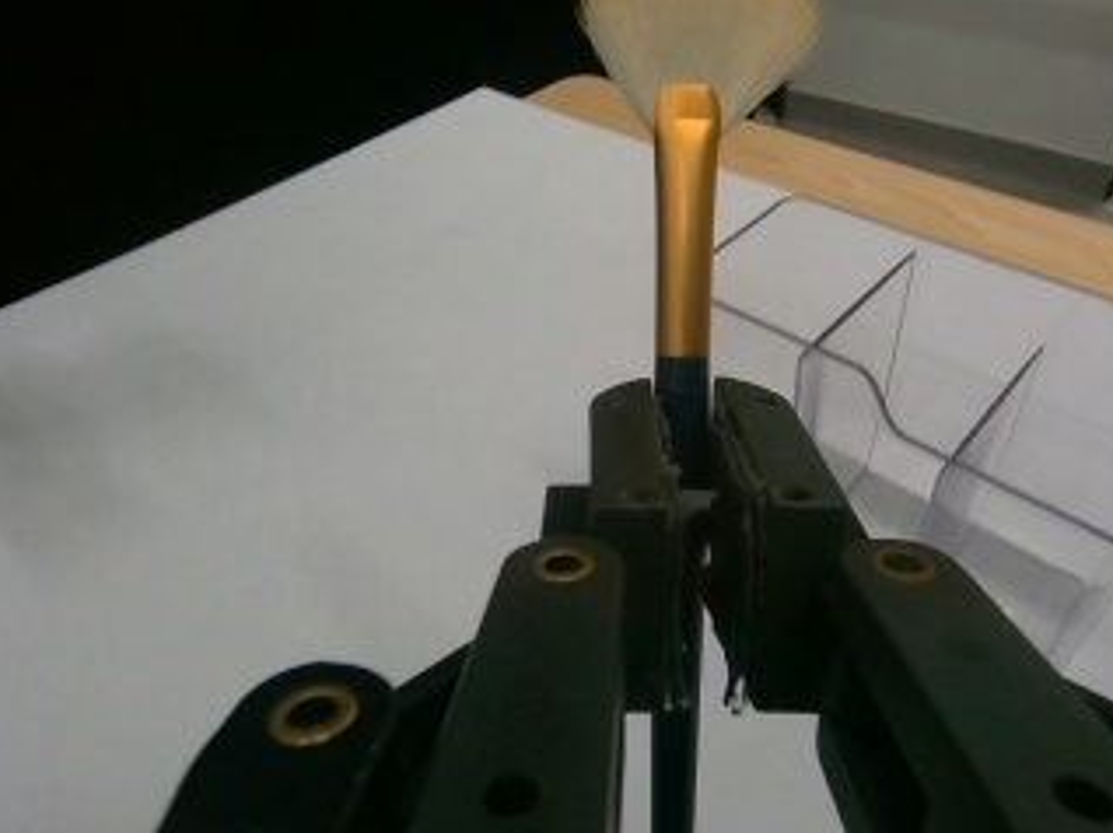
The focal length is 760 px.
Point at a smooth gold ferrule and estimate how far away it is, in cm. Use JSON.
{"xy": [687, 113], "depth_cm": 8.9}
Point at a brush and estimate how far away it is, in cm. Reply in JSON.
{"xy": [698, 50], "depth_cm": 9.0}
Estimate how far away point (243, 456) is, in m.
0.325
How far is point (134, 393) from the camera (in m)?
0.361
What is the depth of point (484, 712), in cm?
5.4
